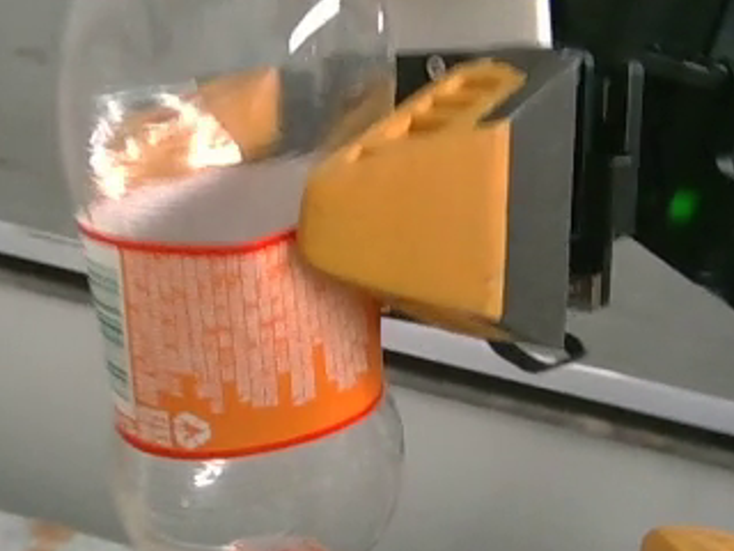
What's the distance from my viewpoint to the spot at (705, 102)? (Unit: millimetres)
I'd estimate 293 mm.
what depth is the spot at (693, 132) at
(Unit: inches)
Maybe 11.8 in.
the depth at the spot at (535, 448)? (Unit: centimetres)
The spot at (535, 448) sits about 84.0 cm away.
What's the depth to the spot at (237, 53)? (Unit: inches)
Roughly 6.0 in from the viewpoint.
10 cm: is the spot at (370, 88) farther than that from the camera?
Yes.
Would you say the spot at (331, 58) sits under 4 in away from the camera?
No.
